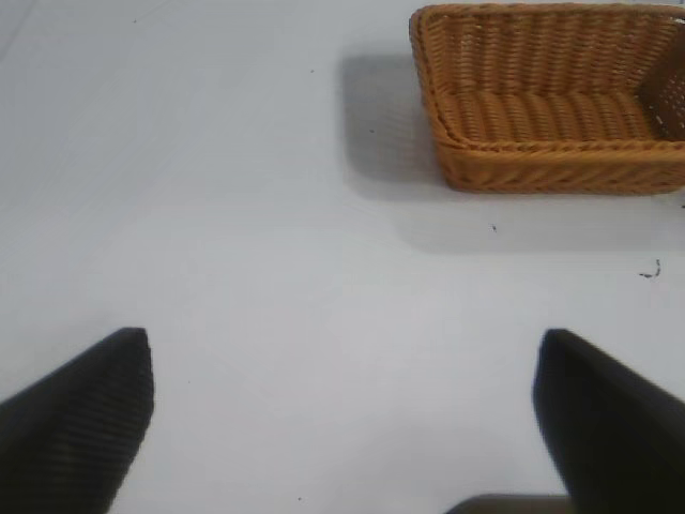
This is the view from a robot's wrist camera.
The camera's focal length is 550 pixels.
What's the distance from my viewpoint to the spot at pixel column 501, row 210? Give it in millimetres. Looks like 430 millimetres.
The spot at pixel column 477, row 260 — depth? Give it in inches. It's about 15.8 inches away.
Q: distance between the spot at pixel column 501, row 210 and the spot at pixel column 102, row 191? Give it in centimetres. roughly 30.3 centimetres
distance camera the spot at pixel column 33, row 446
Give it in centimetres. About 8.0 centimetres from the camera.
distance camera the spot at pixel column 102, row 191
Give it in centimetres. Depth: 41.4 centimetres.
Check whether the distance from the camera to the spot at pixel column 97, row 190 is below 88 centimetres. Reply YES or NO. YES
